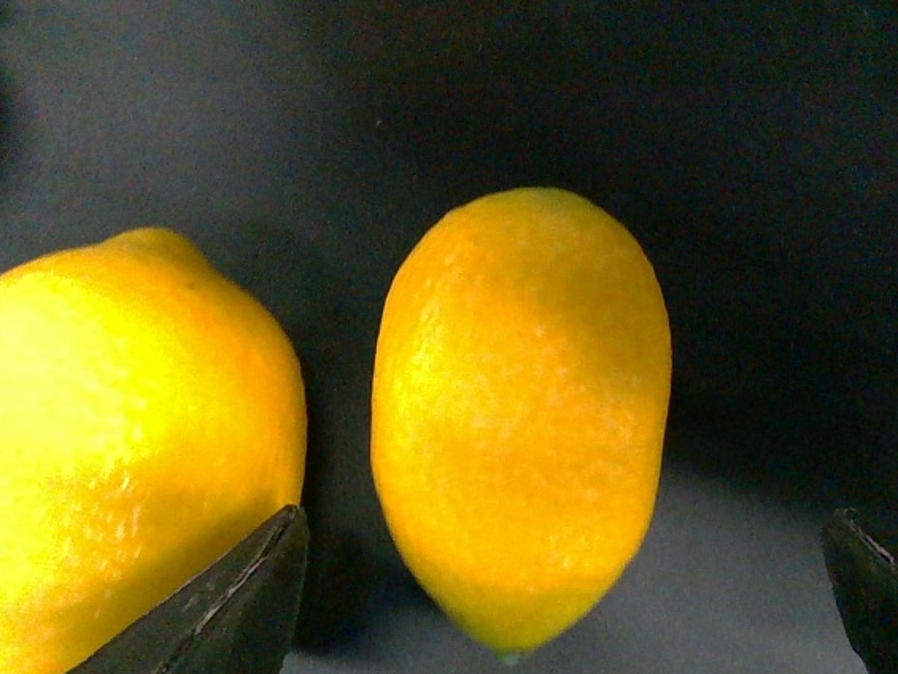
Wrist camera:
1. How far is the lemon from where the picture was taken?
9.4 cm
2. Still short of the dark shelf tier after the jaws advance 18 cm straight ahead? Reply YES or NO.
NO
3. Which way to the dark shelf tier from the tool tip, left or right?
Right
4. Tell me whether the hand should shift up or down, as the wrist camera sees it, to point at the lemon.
Up
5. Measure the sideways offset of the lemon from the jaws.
Left 0.6 cm
